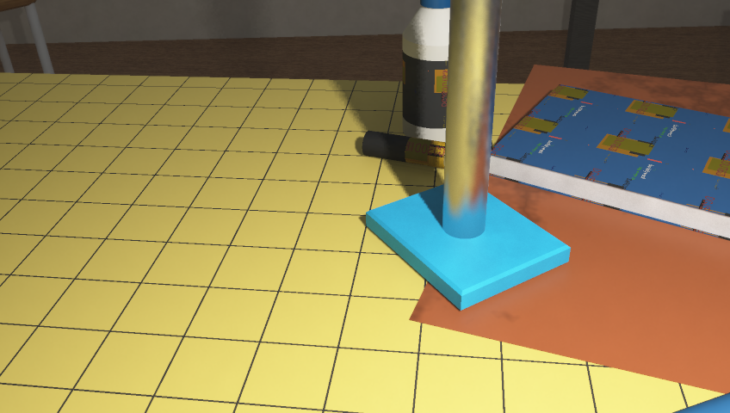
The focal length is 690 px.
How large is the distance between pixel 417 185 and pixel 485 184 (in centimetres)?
11.0

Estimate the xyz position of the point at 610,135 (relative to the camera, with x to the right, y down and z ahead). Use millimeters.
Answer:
(198, -57, 558)

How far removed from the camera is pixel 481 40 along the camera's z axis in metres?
0.379

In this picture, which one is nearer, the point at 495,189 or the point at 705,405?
the point at 705,405

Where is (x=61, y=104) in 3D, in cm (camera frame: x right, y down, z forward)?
(-30.4, -10.2, 69.3)

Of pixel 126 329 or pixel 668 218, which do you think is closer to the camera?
pixel 126 329

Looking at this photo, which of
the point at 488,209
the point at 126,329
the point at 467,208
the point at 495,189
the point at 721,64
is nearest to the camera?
the point at 126,329

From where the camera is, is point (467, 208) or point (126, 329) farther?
point (467, 208)

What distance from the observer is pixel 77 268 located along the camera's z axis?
1.514 ft

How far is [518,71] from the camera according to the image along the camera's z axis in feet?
8.275

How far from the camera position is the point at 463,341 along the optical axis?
15.43 inches

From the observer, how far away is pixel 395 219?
18.54 inches

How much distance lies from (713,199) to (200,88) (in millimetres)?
491

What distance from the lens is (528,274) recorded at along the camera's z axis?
430mm

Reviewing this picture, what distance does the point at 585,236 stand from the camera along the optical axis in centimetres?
47.4

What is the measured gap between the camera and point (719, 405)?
315 millimetres

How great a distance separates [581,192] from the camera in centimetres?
51.1

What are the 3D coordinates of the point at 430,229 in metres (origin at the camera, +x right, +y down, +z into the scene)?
(0.044, 0.015, 0.460)

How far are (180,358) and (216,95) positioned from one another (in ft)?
1.220

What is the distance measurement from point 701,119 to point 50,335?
51.7cm

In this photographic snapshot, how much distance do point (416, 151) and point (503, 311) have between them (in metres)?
0.183

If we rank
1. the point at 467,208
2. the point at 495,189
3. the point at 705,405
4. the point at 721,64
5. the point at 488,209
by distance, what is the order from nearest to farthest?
the point at 705,405 < the point at 467,208 < the point at 488,209 < the point at 495,189 < the point at 721,64

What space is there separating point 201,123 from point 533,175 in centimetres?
30.9
